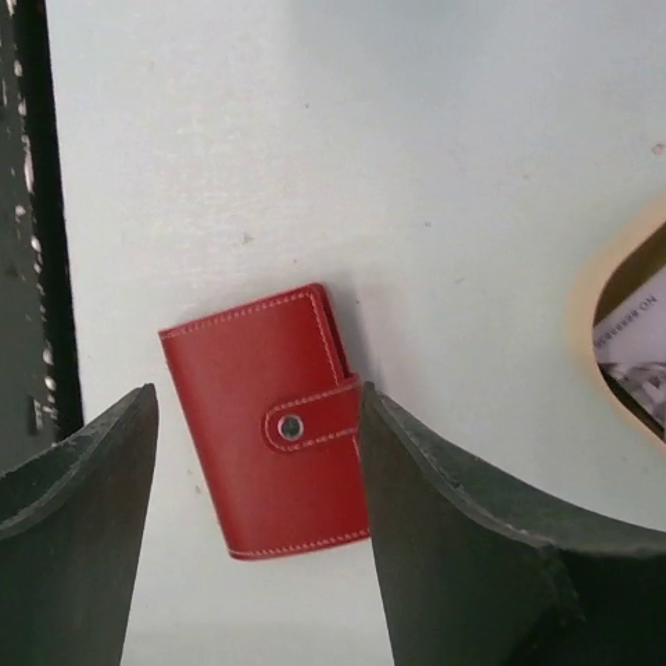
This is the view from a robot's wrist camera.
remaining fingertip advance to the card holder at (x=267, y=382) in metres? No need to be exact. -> 0.05
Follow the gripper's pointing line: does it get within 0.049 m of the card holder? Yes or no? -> No.
